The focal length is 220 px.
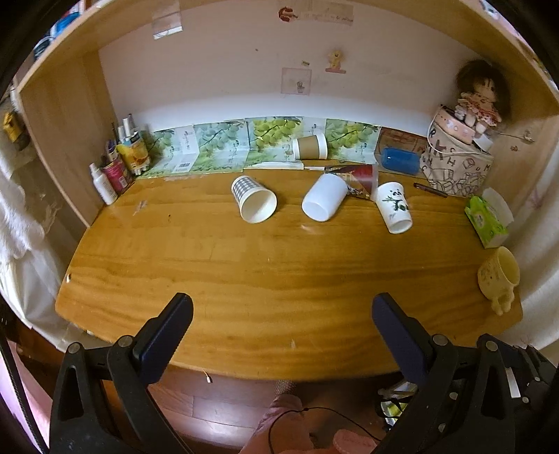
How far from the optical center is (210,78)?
0.407m

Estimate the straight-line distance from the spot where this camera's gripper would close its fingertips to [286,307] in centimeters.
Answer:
19.6

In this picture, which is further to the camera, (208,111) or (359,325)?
(208,111)

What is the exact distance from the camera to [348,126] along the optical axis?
501 mm

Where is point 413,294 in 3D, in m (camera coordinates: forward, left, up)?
(0.311, -0.232, -0.105)

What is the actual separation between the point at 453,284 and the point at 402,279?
0.423 ft

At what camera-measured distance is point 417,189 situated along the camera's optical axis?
481mm

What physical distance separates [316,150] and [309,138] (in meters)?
0.036

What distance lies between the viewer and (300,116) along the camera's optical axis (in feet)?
1.618

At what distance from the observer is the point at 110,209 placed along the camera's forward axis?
45.6cm

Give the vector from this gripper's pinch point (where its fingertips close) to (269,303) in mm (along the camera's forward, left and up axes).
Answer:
(184, 16, -72)

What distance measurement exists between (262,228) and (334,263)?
5.85 inches

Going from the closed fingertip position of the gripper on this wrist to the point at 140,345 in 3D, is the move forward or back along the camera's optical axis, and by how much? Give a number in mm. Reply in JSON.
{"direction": "back", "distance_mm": 68}

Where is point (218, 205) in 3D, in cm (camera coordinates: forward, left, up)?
(44.3, 13.2, 6.0)

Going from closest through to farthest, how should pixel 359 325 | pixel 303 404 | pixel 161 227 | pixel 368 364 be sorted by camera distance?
pixel 368 364
pixel 359 325
pixel 161 227
pixel 303 404

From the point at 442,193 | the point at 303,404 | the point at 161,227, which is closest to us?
the point at 161,227

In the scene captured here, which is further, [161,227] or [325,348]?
[161,227]

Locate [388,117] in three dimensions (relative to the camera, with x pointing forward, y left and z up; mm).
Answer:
(463, -291, 312)

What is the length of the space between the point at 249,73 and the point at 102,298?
588mm

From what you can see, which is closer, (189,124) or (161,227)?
(161,227)

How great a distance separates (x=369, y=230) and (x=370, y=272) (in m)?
0.093

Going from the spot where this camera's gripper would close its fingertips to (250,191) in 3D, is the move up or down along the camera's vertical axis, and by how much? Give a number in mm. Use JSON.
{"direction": "up", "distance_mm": 109}

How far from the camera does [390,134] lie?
503mm

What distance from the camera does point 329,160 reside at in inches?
21.38

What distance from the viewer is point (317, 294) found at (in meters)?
0.322

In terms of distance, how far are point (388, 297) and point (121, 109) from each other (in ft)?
2.462

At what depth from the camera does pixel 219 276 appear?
34.3 cm
